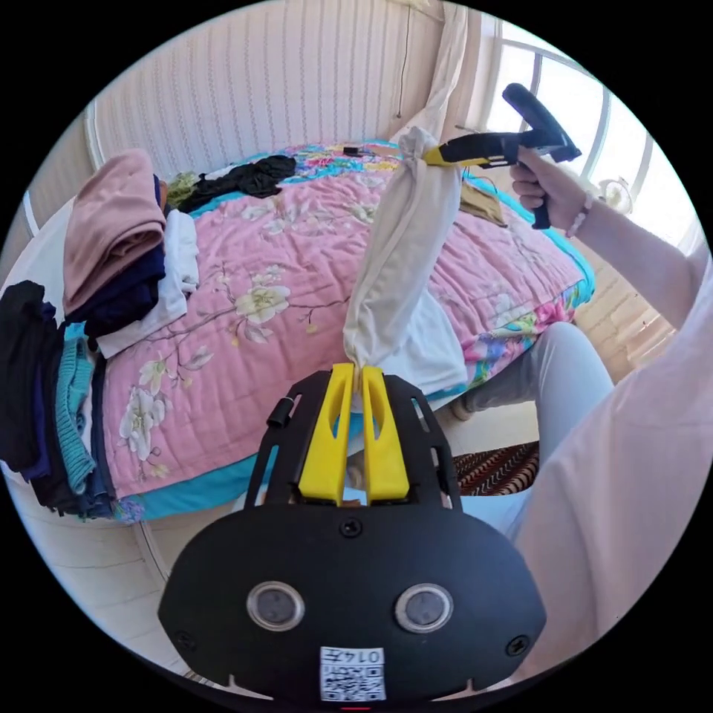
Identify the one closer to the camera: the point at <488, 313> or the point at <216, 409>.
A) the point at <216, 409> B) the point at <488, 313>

A

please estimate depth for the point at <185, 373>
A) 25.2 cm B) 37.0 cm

A

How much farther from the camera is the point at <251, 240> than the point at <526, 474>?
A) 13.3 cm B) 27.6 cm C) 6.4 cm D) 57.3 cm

A

